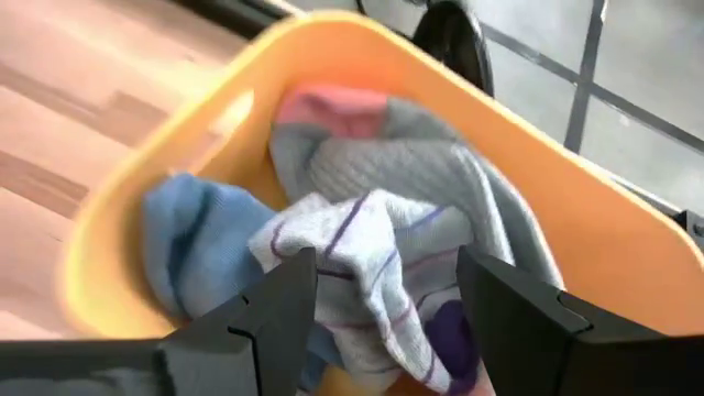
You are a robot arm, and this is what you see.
Input: The blue-grey cloth at (x=206, y=241): nearer than 5 cm to the end effector's fingertips?
Output: Nope.
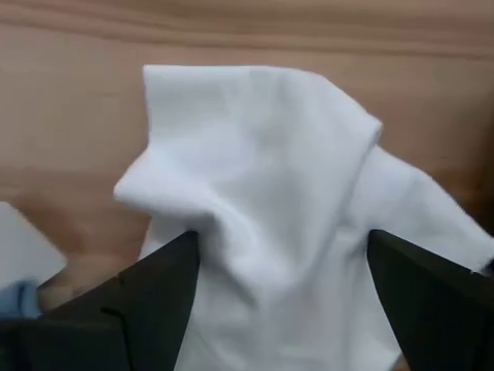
Input: The small blue fabric rag at (x=11, y=303): nearer than 4.8 cm to the end effector's fingertips?
Output: Nope.
